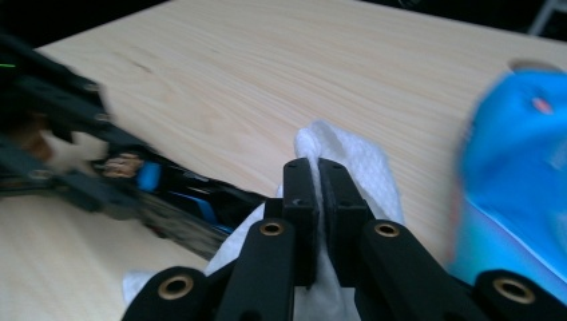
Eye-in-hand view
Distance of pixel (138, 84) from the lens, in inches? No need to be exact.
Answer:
Close to 13 inches.
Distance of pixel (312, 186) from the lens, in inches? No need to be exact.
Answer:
Close to 3 inches.
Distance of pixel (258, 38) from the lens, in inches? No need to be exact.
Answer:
Close to 16 inches.
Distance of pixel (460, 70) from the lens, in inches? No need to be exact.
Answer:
Close to 12 inches.
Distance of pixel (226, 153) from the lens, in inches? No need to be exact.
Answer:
Close to 10 inches.
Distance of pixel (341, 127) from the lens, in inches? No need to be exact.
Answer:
Close to 10 inches.
